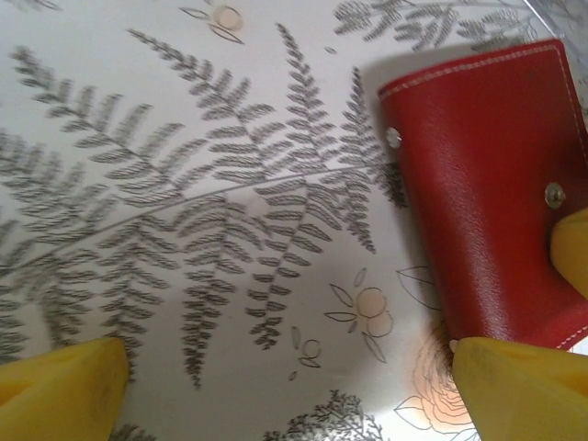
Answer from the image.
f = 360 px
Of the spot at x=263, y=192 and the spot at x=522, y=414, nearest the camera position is the spot at x=522, y=414.
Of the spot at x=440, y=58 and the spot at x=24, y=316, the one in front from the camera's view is the spot at x=24, y=316.
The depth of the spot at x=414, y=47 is 126 millimetres.
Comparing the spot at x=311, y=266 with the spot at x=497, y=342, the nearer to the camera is the spot at x=497, y=342.
